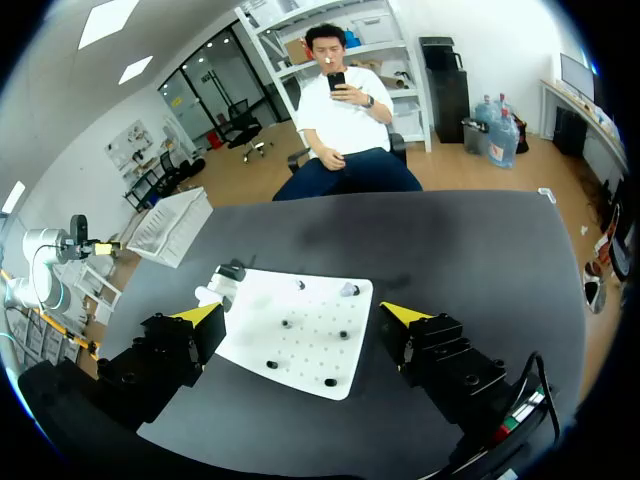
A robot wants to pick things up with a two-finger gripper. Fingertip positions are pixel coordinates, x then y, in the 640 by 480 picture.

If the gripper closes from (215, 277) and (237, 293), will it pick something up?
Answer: No

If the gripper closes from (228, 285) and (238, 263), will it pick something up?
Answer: Yes

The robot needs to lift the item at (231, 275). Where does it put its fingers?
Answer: [[228, 283], [238, 265]]

